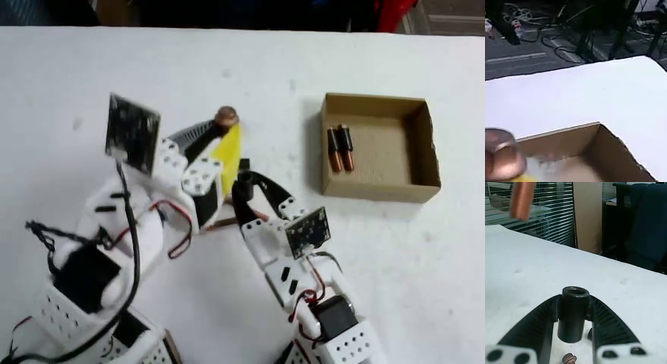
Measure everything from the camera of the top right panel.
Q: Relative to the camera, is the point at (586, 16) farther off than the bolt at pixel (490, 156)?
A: Yep.
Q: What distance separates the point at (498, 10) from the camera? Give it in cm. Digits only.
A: 223.4
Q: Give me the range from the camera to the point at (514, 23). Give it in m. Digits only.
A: 2.252
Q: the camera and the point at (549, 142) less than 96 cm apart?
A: Yep.
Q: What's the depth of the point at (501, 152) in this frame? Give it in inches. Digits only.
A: 4.4
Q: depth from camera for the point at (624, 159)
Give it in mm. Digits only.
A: 471
